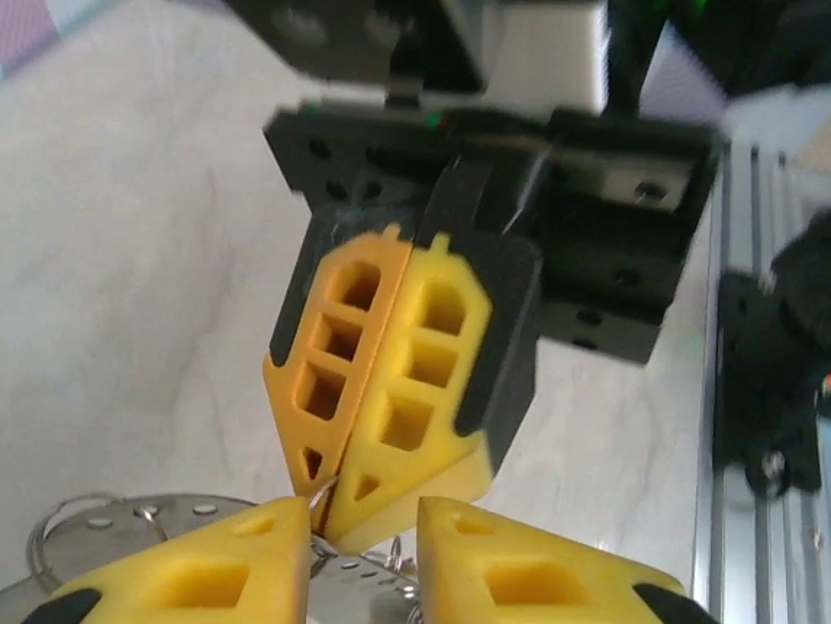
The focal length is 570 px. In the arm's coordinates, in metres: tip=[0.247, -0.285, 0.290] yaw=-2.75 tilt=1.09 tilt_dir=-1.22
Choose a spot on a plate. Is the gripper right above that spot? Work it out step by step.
Plate: pixel (106, 539)
Going straight down, the gripper lands at: (352, 563)
Gap right in the picture: about -0.047 m
Gap up in the picture: about 0.002 m
Picture right, in the arm's axes = (cos(yaw), sin(yaw)) = (cos(-2.75), sin(-2.75)) = (-0.924, -0.382)
Picture up, in the arm's axes = (-sin(yaw), cos(yaw)) = (0.382, -0.924)
Move = gap right * picture right + gap up * picture up = -0.047 * (-0.924, -0.382) + 0.002 * (0.382, -0.924) = (0.044, 0.016) m
New position = tip + move = (0.247, -0.285) + (0.044, 0.016) = (0.291, -0.269) m
Length of the move = sqrt(0.044^2 + 0.016^2) = 0.047 m
Lined up (within 0.02 m)? 0.047 >= 0.02, so no
